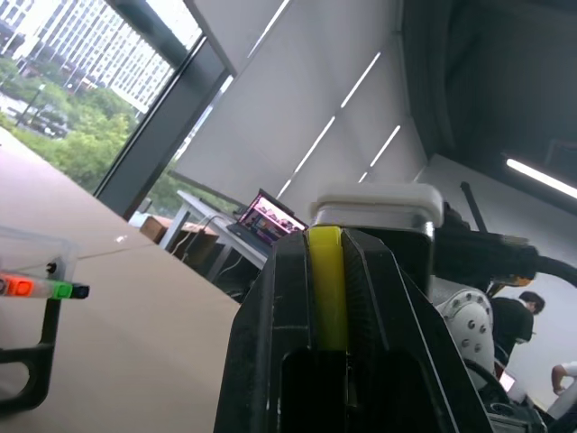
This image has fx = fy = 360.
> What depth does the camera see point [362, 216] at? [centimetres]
14.0
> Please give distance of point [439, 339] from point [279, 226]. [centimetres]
121.6
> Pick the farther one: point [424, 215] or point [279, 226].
point [279, 226]
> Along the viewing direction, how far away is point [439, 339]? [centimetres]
6.1
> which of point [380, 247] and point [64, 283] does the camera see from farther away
point [64, 283]
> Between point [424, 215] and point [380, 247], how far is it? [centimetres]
7.0
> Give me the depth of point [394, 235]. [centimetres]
13.3
